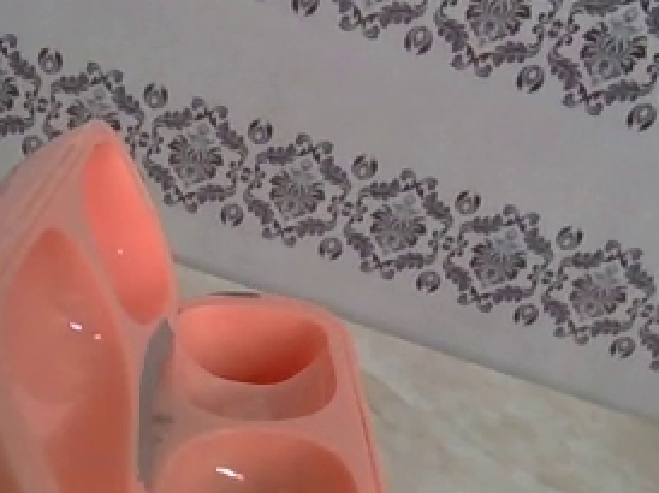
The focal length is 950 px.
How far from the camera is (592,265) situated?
54.0 cm

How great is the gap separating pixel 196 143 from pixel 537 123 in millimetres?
182

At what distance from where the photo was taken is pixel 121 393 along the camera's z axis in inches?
3.02

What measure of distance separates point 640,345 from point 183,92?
0.982ft

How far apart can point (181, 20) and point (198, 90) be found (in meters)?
0.04

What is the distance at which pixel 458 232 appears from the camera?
1.761ft

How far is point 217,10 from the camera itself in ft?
1.57

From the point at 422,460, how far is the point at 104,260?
430 millimetres

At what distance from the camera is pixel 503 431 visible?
21.14 inches

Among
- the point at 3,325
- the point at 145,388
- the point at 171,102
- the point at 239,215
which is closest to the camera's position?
the point at 3,325

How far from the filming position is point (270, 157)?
0.52m

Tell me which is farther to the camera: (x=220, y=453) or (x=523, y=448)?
(x=523, y=448)

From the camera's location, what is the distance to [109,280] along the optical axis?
0.09 meters

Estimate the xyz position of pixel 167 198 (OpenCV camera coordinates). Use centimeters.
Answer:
(-9.4, -2.8, 54.2)

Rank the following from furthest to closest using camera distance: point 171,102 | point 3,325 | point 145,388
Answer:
point 171,102 → point 145,388 → point 3,325

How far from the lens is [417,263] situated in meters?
0.55

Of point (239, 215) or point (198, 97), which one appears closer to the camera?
point (198, 97)

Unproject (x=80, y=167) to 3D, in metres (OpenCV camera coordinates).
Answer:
(-0.023, -0.007, 0.085)

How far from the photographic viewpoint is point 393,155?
1.687 ft

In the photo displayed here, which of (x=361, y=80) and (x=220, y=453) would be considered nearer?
(x=220, y=453)

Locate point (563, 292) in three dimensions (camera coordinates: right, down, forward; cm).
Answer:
(13.2, 2.6, 55.2)

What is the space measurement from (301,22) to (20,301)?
43.1cm

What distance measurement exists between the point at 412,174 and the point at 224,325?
42.6 cm
